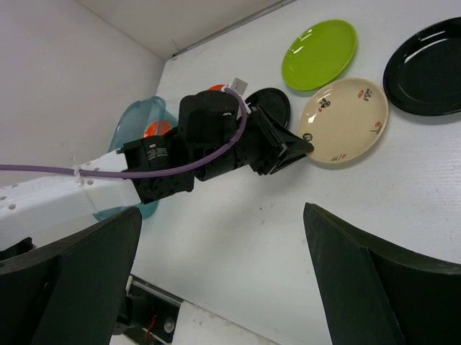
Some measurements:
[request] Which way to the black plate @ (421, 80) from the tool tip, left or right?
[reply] Right.
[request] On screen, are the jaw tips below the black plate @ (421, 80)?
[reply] Yes.
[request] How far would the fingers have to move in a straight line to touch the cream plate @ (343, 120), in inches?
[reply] 15.3 in.
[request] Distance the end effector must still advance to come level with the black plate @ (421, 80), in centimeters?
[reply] 28.0 cm.
